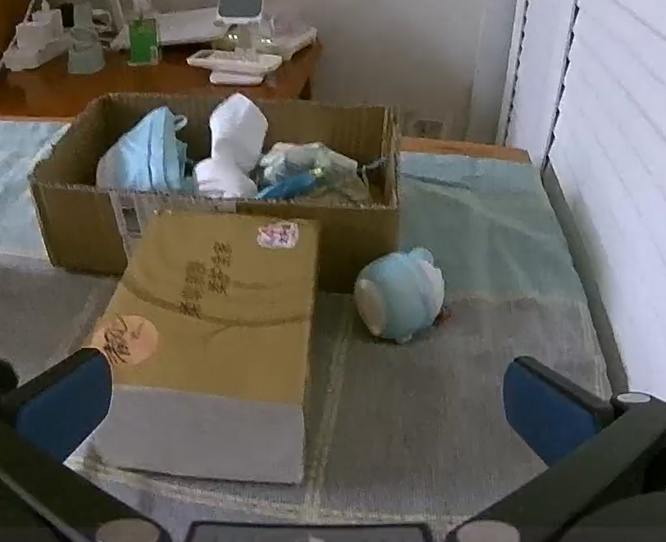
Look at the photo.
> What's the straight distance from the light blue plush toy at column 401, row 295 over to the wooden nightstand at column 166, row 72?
Somewhere around 66.6cm.
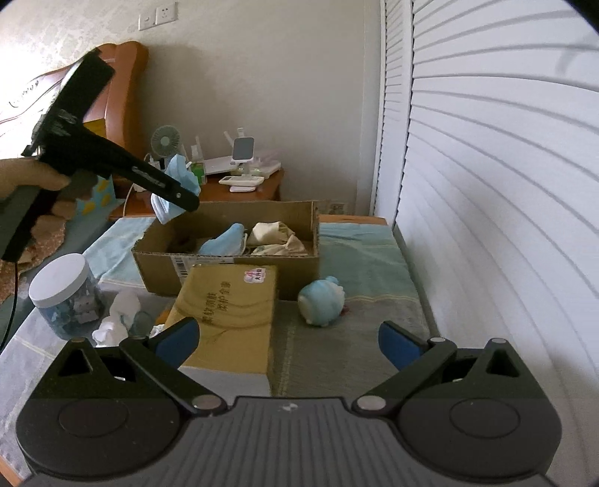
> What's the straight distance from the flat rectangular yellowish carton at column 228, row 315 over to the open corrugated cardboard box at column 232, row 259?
Somewhere around 8.1cm.
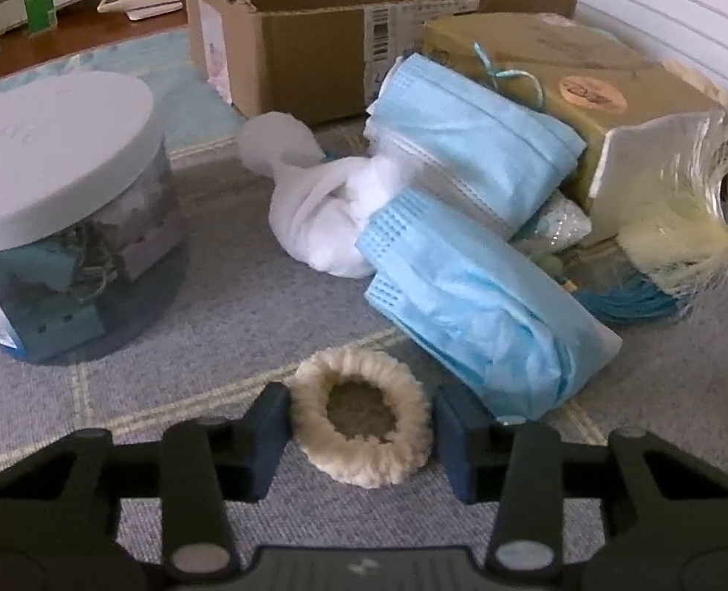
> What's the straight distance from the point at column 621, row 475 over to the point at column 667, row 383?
Somewhere around 11.8cm.
